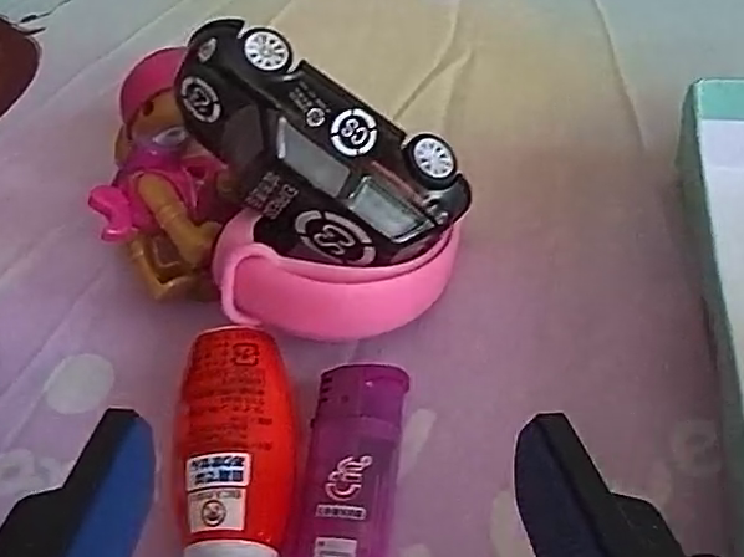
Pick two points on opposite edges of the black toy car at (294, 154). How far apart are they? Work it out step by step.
Physical size ≈ 6.8 cm
Edge pixels: (177, 78), (434, 244)
Size in pixels = √((434 - 177)² + (244 - 78)²) = 306 px
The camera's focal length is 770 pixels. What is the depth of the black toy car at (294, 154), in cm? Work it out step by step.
Distance = focal length · physical size / size in pixels = 770 · 6.8 / 306 = 17.1 cm
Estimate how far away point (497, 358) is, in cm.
17.4
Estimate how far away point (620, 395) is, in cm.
16.2
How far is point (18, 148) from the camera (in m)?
0.248
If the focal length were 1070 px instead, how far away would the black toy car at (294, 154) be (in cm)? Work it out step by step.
Distance = focal length · physical size / size in pixels = 1070 · 6.8 / 306 = 23.8 cm
